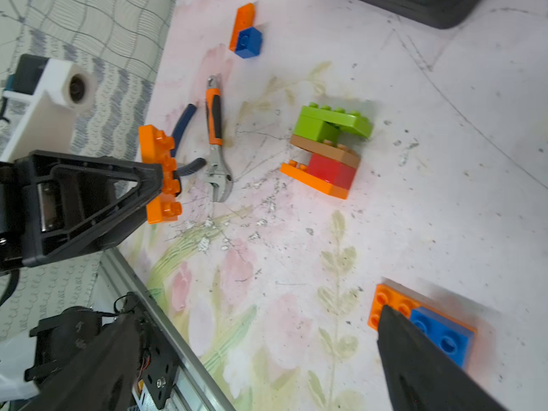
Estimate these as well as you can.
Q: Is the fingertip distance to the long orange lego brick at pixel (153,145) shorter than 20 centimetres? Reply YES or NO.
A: YES.
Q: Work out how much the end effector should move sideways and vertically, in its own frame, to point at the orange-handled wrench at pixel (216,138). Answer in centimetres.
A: Left 6.1 centimetres, down 6.5 centimetres.
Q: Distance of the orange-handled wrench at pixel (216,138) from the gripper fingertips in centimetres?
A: Roughly 34.4 centimetres.
